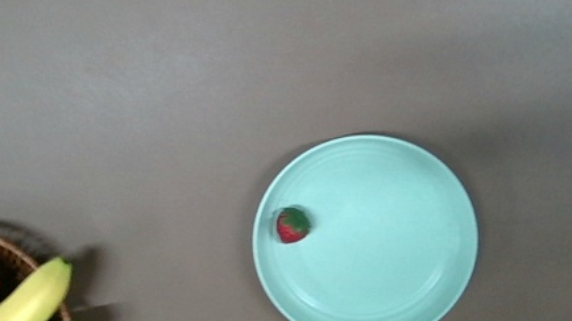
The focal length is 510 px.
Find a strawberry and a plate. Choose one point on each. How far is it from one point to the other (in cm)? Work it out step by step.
Strawberry: pixel (291, 224), depth ≈ 45.0 cm
Plate: pixel (385, 258), depth ≈ 47.5 cm
Offset across the image ≈ 9.5 cm
Depth offset = 47.5 - 45.0 = 2.5 cm
Total distance = √(offset across the image² + depth offset²) = √(9.5² + 2.5²) = 9.8 cm
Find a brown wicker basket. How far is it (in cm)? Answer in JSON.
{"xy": [13, 263], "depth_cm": 48.3}
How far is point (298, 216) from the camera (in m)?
0.458
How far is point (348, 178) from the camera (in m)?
0.463
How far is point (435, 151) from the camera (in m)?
0.460
